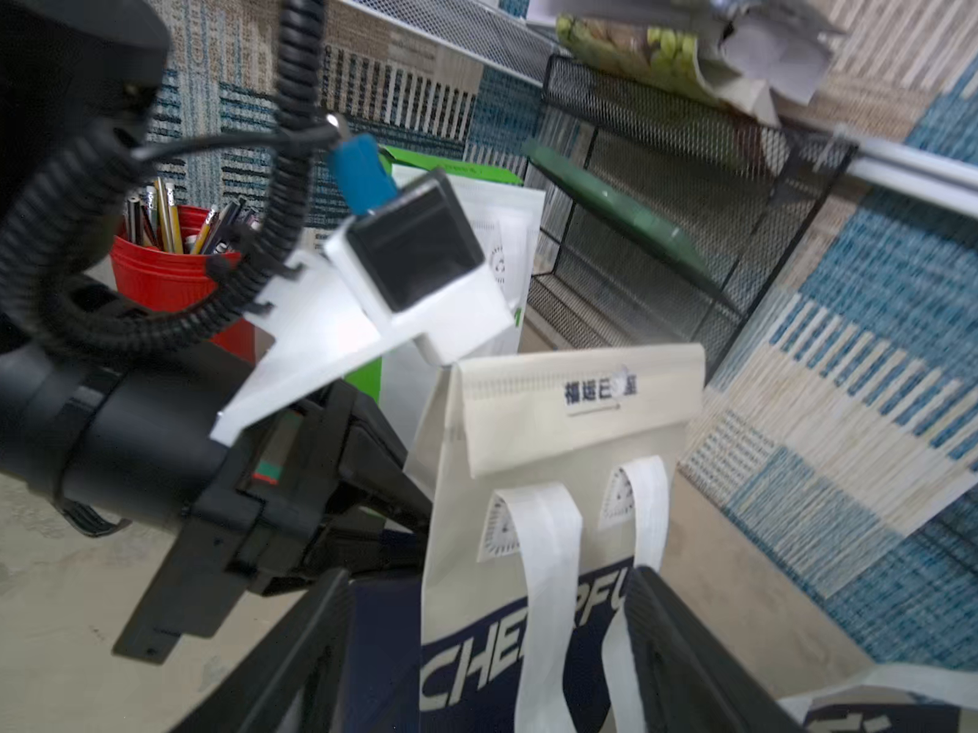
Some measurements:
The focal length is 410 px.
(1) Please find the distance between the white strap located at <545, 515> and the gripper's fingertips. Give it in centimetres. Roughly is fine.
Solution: 4
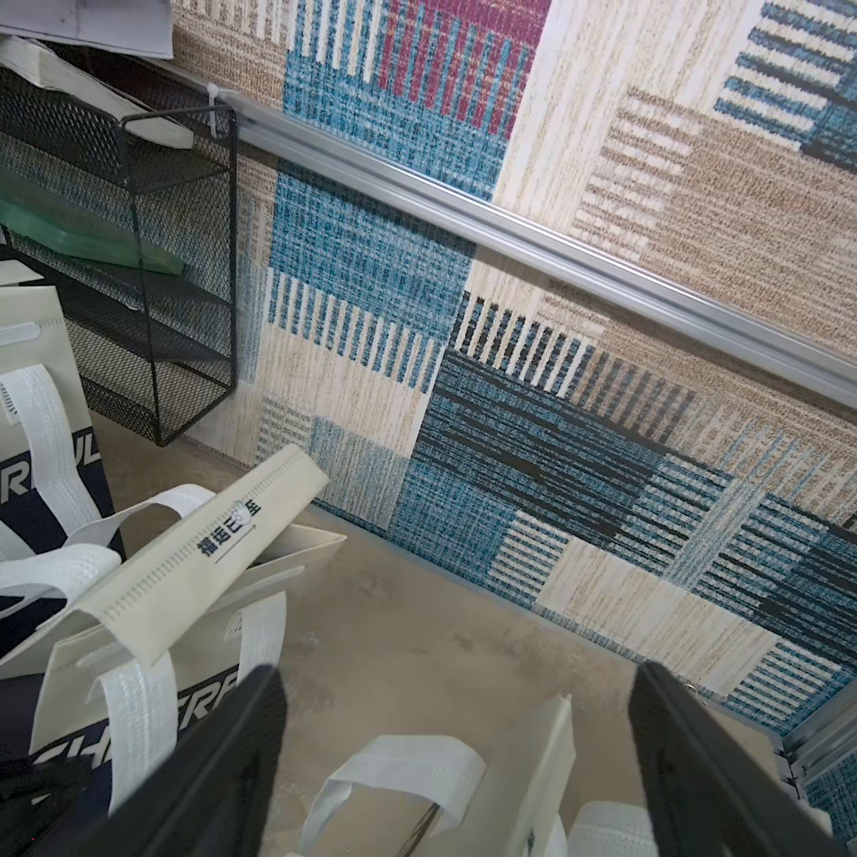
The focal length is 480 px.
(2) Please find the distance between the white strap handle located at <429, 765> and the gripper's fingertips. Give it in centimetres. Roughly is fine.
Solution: 14
